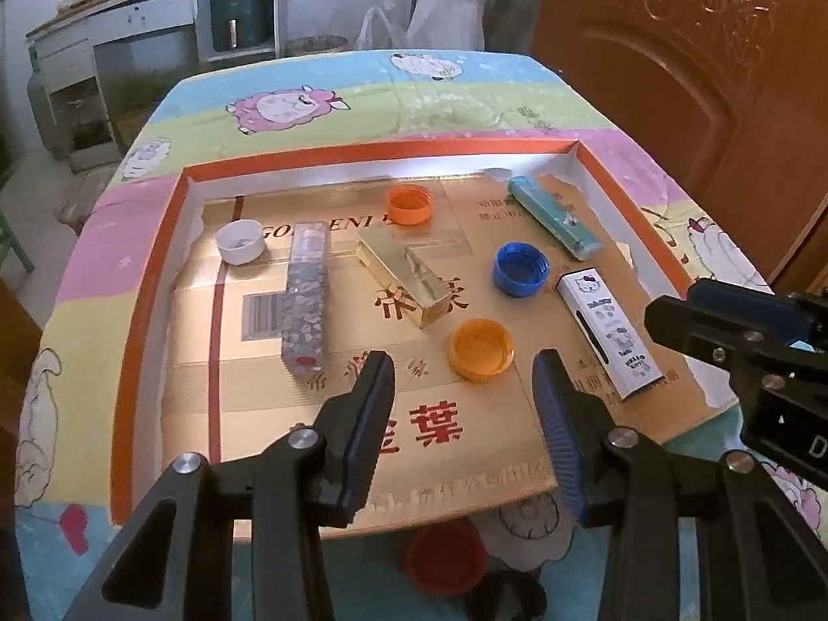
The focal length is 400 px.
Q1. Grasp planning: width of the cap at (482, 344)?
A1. About 3.1 cm.

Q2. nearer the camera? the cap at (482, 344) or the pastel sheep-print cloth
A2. The cap.

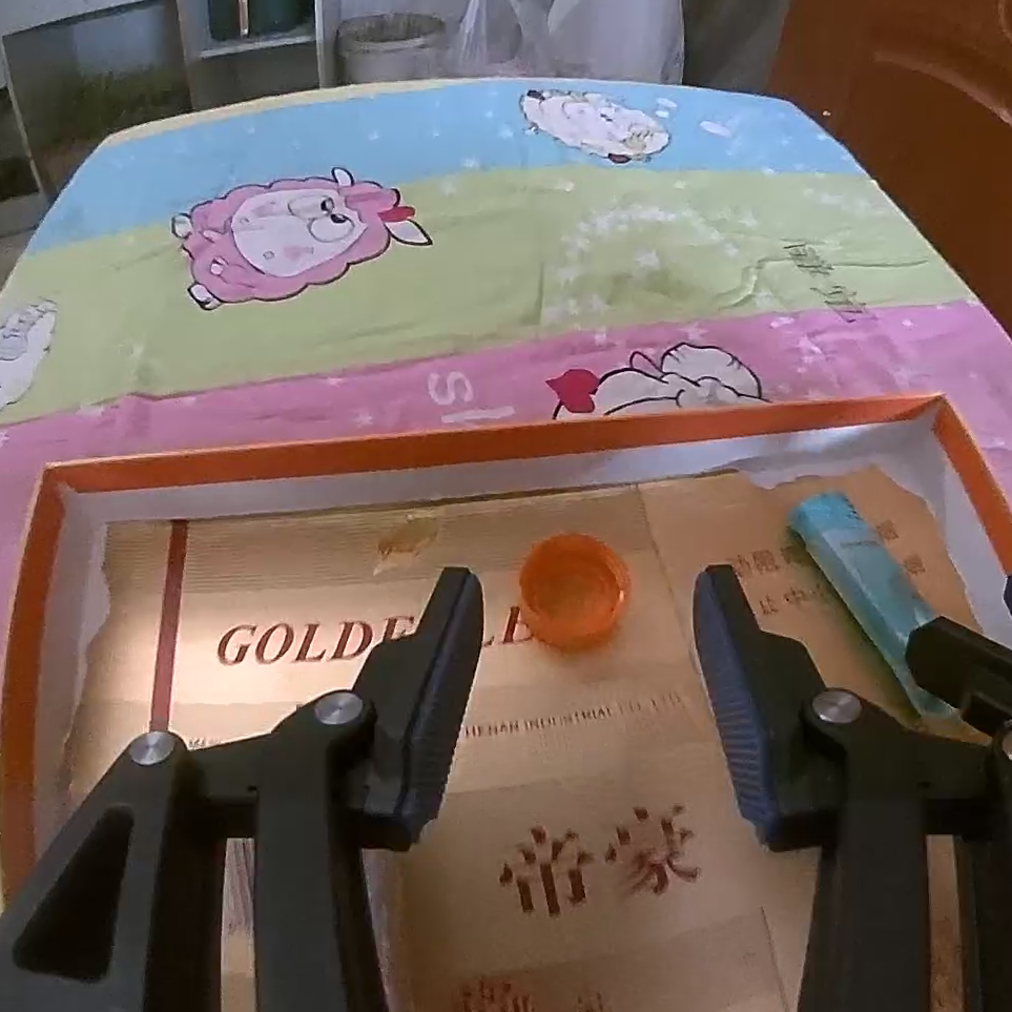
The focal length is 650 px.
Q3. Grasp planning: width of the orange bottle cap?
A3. About 2.9 cm.

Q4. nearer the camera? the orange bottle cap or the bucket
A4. The orange bottle cap.

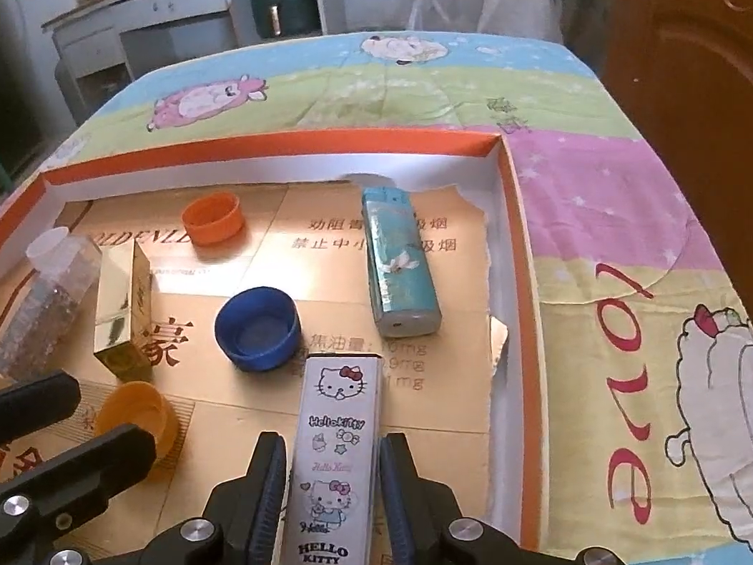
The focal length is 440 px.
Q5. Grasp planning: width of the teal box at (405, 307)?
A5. About 2.2 cm.

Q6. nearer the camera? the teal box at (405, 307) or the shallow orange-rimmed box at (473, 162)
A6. The teal box.

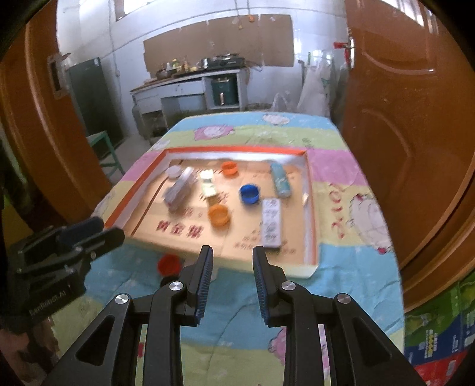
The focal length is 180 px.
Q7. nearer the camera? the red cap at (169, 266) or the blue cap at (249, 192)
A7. The red cap.

